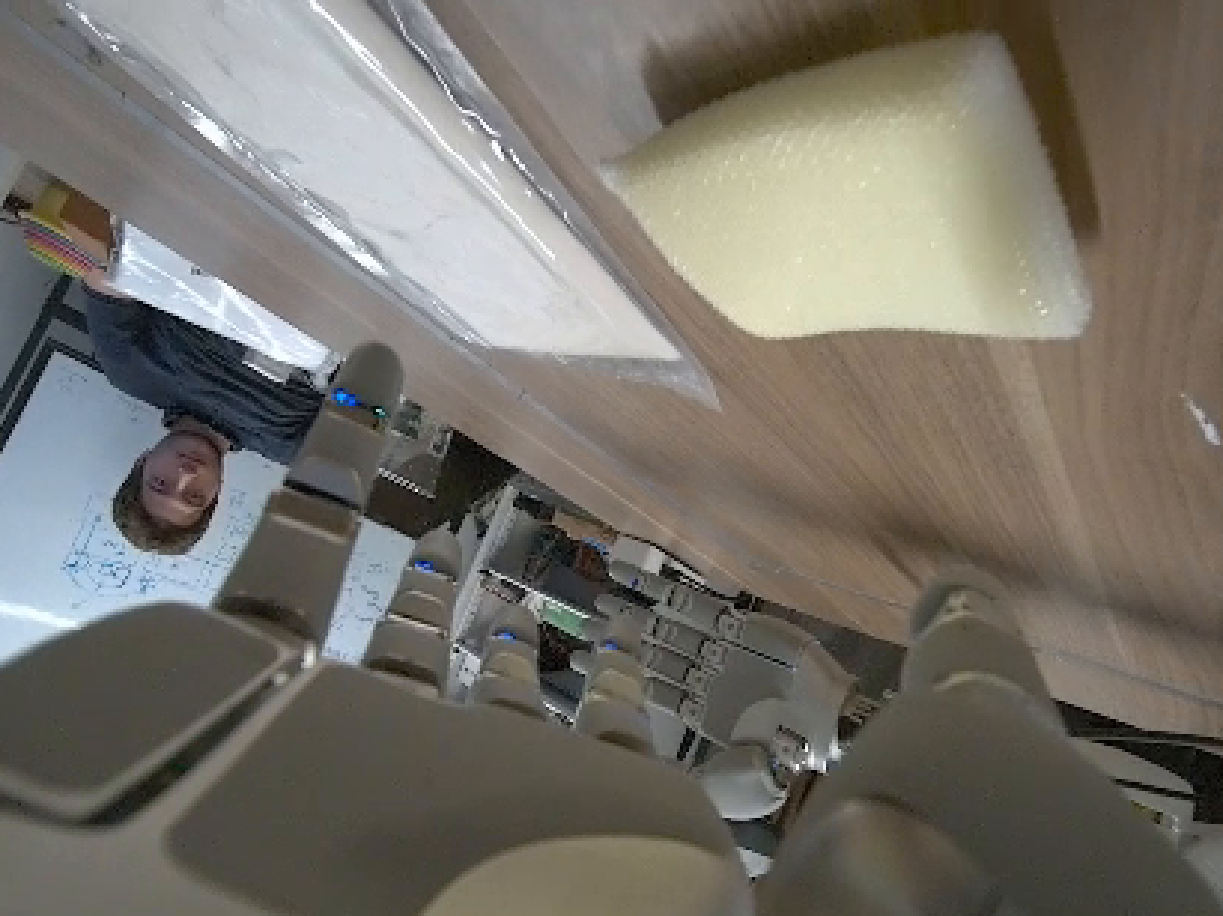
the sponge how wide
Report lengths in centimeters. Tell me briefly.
Looks like 6.1 centimeters.
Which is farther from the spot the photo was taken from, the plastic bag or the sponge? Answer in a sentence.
The plastic bag is the farther one.
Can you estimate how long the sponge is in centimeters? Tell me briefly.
Maybe 9.5 centimeters.
